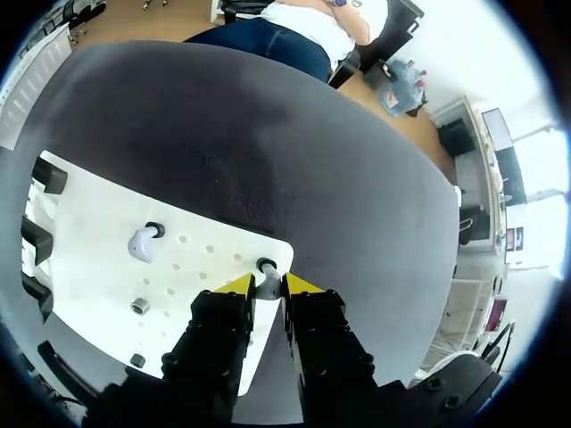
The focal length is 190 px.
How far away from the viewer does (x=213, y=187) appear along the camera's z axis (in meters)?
0.13

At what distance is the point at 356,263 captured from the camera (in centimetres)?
16.0

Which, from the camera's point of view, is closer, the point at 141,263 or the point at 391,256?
the point at 141,263

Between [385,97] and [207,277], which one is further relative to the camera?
[385,97]

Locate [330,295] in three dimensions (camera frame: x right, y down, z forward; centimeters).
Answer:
(2.7, 4.3, 8.2)

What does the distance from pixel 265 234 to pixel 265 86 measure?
0.14m

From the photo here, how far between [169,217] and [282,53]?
2.035ft

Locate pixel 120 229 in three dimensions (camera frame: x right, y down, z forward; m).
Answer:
(-0.113, 0.016, 0.104)

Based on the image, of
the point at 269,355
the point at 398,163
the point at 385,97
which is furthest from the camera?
the point at 385,97

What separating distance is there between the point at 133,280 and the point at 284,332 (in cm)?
12.6

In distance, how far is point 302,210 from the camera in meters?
0.15

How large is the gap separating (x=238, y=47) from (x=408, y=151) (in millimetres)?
572

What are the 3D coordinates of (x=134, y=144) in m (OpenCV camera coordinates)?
(-0.117, -0.053, 0.119)

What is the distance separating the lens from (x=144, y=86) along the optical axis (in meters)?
0.12

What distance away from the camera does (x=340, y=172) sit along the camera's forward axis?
0.551 feet

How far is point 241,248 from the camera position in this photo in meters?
0.13

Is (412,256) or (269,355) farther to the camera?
(412,256)

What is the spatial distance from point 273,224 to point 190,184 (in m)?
0.07

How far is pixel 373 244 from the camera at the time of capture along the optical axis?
0.17 m

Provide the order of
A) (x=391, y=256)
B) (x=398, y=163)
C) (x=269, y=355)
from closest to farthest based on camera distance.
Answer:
(x=269, y=355), (x=391, y=256), (x=398, y=163)

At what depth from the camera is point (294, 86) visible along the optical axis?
0.17 meters

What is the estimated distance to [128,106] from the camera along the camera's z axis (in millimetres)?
119

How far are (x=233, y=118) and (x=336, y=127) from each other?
104mm
